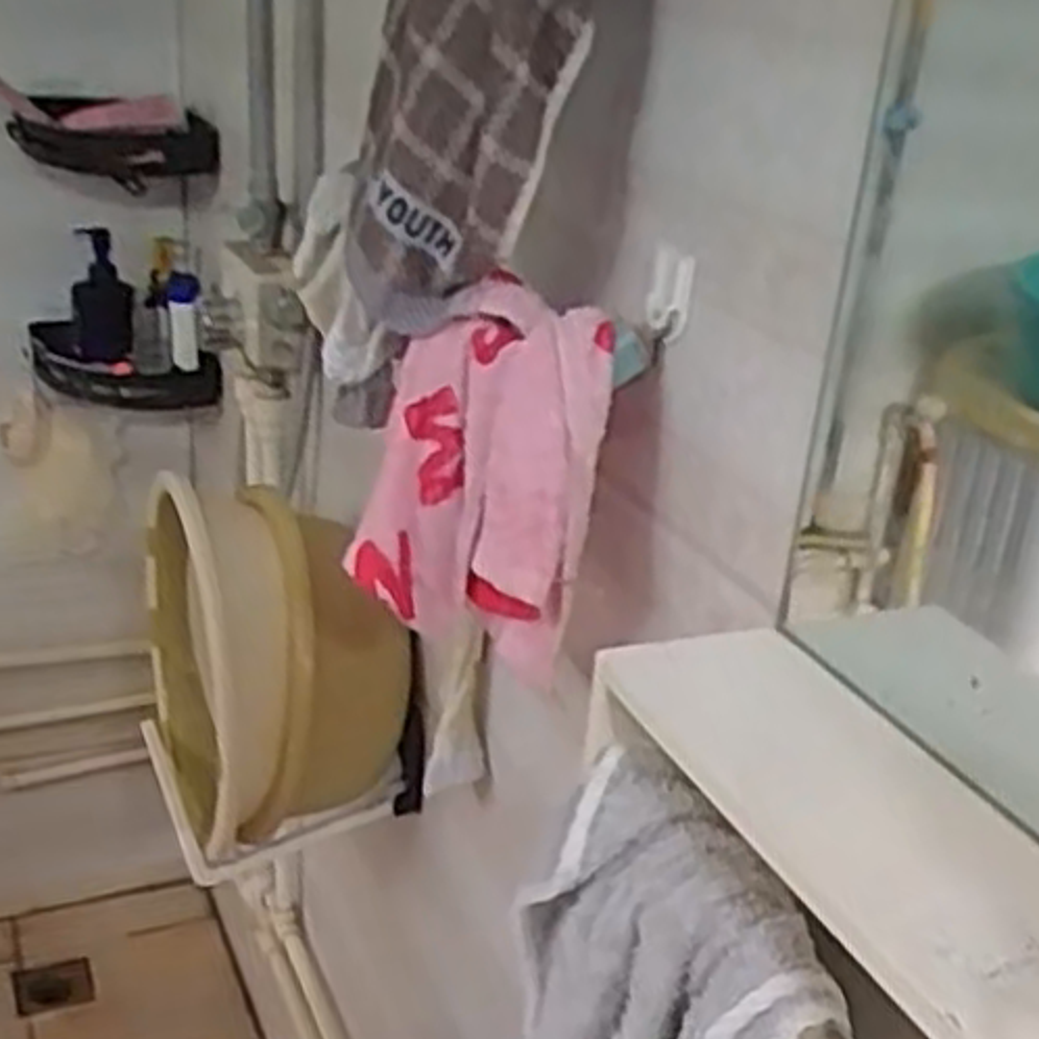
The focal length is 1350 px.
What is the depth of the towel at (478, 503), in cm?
74.0
